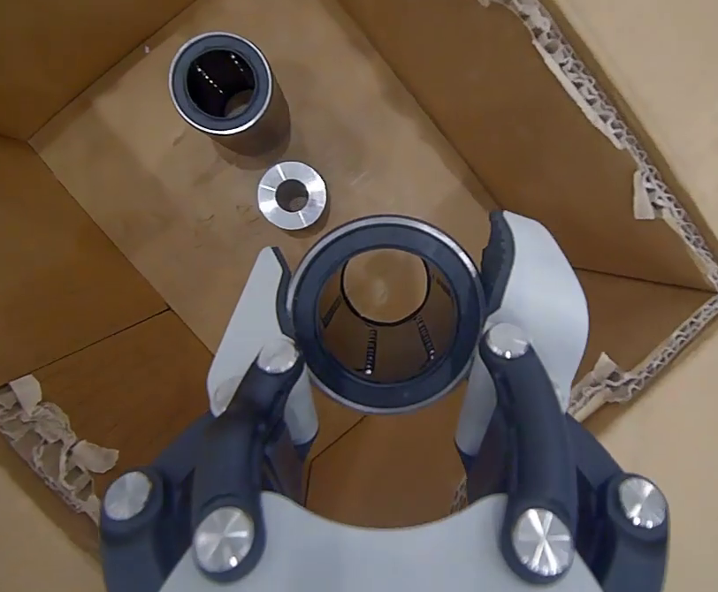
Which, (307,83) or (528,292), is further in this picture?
(307,83)

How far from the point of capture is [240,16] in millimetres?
262

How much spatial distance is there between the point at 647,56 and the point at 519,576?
0.15 metres

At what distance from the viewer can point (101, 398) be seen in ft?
0.63

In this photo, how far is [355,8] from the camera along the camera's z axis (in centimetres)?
24.8

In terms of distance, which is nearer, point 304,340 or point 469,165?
point 304,340

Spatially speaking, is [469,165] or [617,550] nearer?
[617,550]

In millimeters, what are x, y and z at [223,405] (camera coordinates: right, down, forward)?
(-27, 21, 87)

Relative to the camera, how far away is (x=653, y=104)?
0.406 feet

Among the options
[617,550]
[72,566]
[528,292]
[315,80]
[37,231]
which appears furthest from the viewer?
[315,80]

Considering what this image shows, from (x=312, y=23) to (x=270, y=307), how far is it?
244 millimetres

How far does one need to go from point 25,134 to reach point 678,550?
412 millimetres

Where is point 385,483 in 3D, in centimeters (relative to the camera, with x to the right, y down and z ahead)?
(1.2, 9.5, 22.1)

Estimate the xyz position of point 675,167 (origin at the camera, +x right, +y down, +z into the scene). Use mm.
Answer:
(108, -43, 128)

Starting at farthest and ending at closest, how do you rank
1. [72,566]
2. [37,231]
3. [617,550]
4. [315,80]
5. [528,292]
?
[315,80] > [37,231] > [72,566] > [528,292] > [617,550]

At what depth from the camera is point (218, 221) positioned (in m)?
0.28

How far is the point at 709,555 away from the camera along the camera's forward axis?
159mm

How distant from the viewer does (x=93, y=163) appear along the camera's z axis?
0.905ft

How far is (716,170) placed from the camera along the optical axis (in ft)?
0.42

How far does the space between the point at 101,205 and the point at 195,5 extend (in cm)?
14.4

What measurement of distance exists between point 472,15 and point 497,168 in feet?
0.35

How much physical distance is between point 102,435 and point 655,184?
0.760 ft

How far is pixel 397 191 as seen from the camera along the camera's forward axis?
0.923 feet
